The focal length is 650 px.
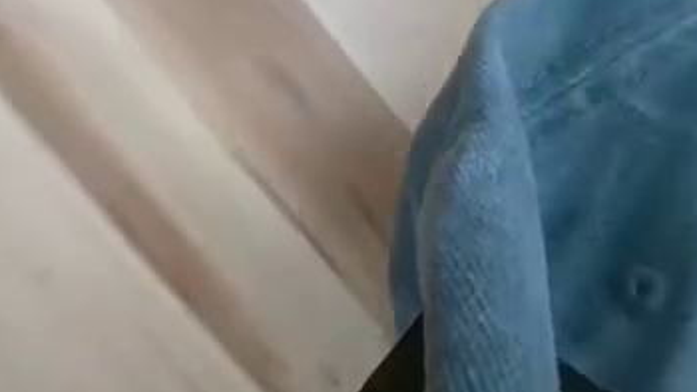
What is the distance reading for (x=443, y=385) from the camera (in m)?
0.072

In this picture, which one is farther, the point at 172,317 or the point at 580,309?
the point at 172,317

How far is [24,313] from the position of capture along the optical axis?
0.218 meters

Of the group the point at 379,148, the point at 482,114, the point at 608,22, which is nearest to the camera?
the point at 482,114

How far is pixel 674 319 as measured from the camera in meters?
0.146

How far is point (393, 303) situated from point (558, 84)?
80 millimetres

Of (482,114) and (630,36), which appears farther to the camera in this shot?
(630,36)

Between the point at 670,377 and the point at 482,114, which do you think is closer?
the point at 482,114

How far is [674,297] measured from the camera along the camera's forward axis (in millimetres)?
146

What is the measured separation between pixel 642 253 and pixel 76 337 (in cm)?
17.5

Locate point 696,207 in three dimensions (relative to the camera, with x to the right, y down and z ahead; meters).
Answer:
(0.082, 0.003, 0.145)

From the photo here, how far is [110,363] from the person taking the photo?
0.215m

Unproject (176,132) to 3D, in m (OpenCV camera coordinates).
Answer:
(-0.050, -0.019, 0.196)

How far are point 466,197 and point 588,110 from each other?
0.072m

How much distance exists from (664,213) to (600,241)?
0.053 ft

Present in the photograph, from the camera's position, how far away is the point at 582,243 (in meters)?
0.150

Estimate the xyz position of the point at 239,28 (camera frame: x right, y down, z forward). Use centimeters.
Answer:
(-3.0, -4.7, 18.7)

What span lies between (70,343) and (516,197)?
0.580ft

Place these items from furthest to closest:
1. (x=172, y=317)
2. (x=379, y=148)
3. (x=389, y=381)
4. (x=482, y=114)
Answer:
(x=172, y=317)
(x=379, y=148)
(x=482, y=114)
(x=389, y=381)

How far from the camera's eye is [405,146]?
0.598 feet

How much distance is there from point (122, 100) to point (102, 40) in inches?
0.70

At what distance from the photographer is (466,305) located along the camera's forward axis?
0.260 ft

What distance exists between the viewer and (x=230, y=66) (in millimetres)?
189
